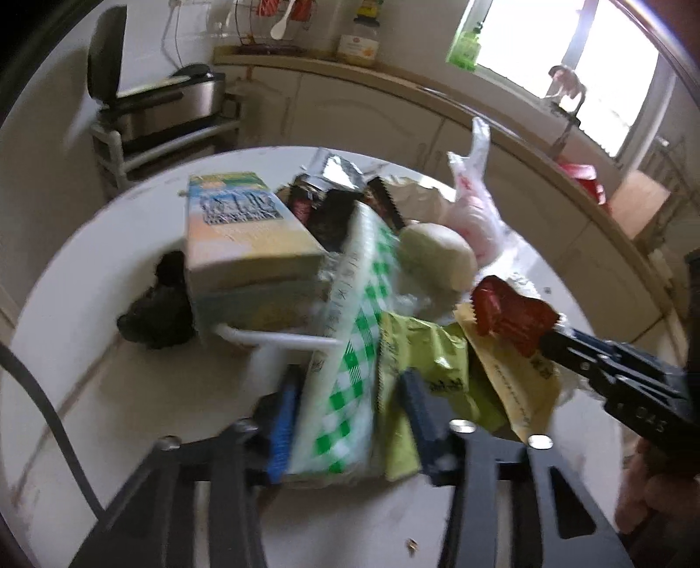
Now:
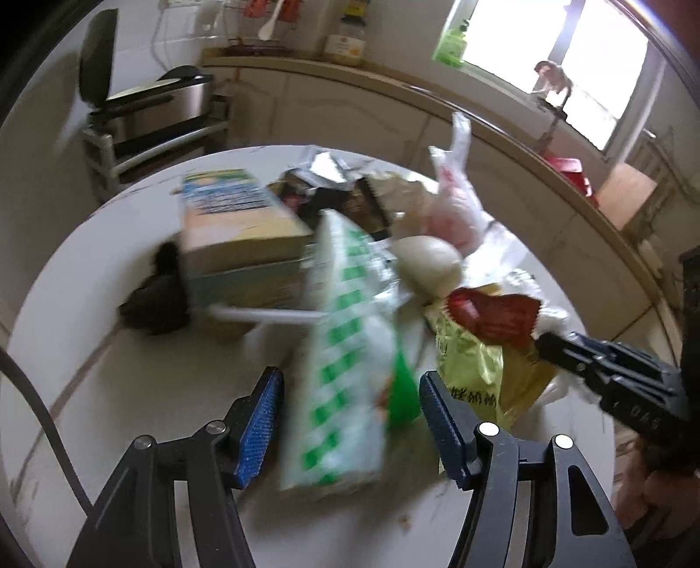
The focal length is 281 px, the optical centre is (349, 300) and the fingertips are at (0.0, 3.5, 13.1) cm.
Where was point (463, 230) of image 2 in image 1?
[480, 241]
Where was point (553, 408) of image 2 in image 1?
[563, 415]
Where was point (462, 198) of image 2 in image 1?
[480, 207]
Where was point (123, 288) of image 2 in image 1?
[125, 297]
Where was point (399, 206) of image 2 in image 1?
[415, 213]
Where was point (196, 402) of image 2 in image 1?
[201, 416]
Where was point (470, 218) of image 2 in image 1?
[488, 229]
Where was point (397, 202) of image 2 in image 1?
[413, 210]
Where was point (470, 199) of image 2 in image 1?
[488, 208]
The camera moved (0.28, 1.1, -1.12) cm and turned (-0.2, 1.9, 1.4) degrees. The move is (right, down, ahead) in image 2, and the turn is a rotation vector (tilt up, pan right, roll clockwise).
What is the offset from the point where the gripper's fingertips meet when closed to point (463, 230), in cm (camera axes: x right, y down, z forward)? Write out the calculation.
In image 1: (480, 241)
Lens distortion: small
With the camera's turn undone = (480, 241) rotated by (0.2, -1.9, -1.4) degrees = (467, 238)
Parallax in y = 238 − 230 = 8 px, too small to triangulate
Estimated depth ≈ 25.7 cm
Right of the camera ≈ 11.5 cm
Down from the camera ≈ -7.0 cm
Offset = (right, down, depth) − fingertips = (11.5, -7.0, 25.7) − (0.0, 3.5, 13.1) = (11.5, -10.5, 12.6) cm
Is that point where the fingertips would close? no
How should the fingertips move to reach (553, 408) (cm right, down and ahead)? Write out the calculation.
In image 1: (563, 415)
Lens distortion: too large to triangulate
Estimated depth ≈ 22.5 cm
Right of the camera ≈ 22.1 cm
Down from the camera ≈ 11.7 cm
Offset = (right, down, depth) − fingertips = (22.1, 11.7, 22.5) − (0.0, 3.5, 13.1) = (22.1, 8.2, 9.4) cm
Is that point where the fingertips would close? no
